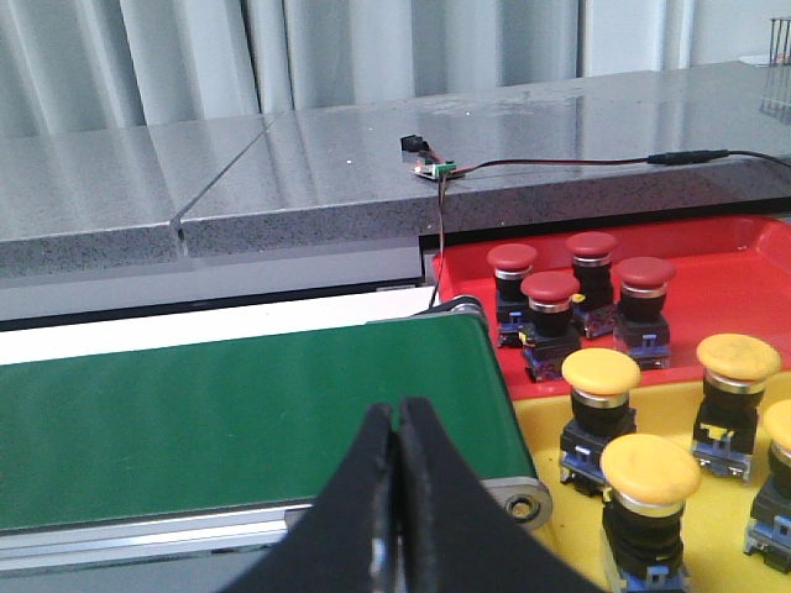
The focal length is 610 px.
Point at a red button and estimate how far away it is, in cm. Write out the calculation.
Pixel: (512, 256)
Edge pixels: (487, 257), (535, 257)
Size in pixels = 535 - 487 = 48 px
Actual size ~ 3.5 cm
Depth = focal length * actual size / size in pixels = 610 * 3.5 / 48 = 44.5 cm
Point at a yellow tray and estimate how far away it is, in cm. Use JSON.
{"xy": [718, 509], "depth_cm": 32.0}
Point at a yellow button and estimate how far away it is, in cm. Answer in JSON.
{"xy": [651, 470], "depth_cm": 25.2}
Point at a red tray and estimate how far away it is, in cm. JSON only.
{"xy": [732, 283], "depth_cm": 53.5}
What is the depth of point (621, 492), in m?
0.252
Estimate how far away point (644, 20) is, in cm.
111.0
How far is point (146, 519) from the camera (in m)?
0.269
